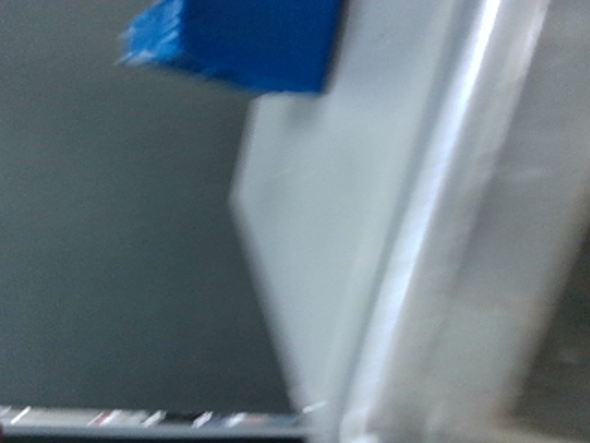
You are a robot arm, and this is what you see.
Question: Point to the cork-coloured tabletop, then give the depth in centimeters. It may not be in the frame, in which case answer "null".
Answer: null

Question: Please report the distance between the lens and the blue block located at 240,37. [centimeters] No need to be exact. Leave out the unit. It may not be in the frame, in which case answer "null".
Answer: 12

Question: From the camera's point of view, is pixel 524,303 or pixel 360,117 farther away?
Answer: pixel 360,117

